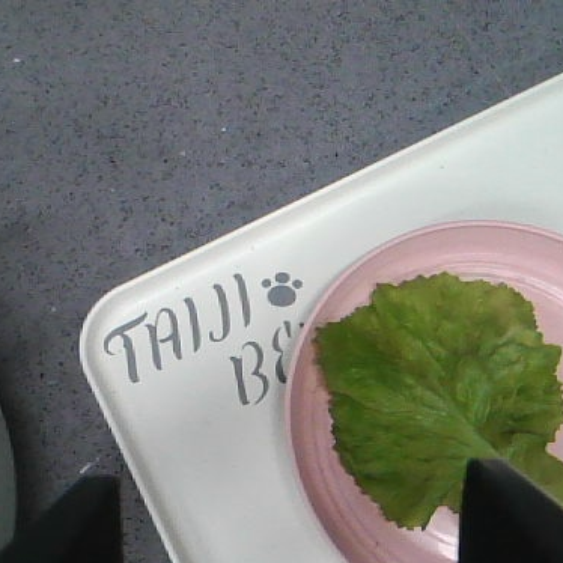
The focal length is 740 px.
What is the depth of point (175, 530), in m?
0.35
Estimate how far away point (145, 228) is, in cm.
40.7
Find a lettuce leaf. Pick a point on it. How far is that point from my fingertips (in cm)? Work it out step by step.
Where the fingertips would meet: pixel (289, 514), depth ≈ 12.0 cm
Lettuce leaf: pixel (440, 369), depth ≈ 36.2 cm
Ahead = object depth − fingertip depth = 36.2 − 12.0 = 24.2 cm
Right of the fingertips ≈ 7.4 cm
Down from the fingertips ≈ -1.0 cm
Distance = √(ahead² + right² + down²) = √(24.2² + 7.4² + (-1.0)²) = 25.3 cm
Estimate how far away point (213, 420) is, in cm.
37.1
